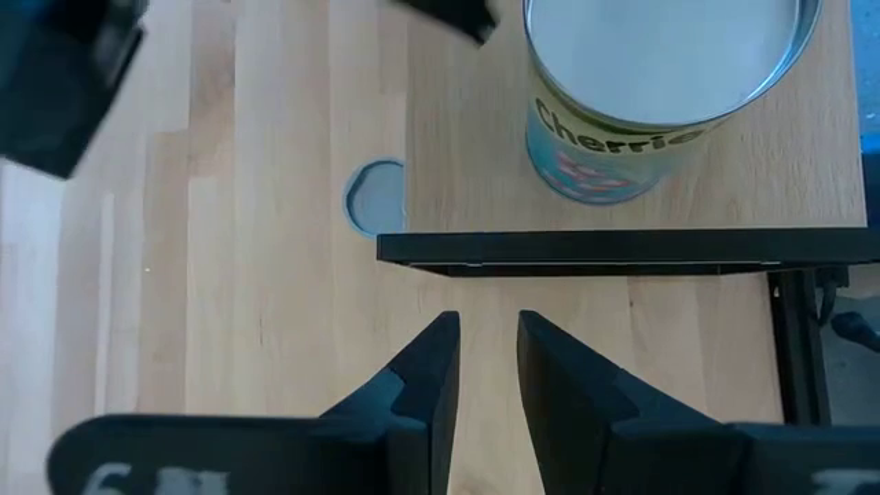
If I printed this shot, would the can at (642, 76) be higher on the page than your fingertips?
Yes.
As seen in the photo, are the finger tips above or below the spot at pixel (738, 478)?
Above.
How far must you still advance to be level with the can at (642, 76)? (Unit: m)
0.028 metres.
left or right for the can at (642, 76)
Right.
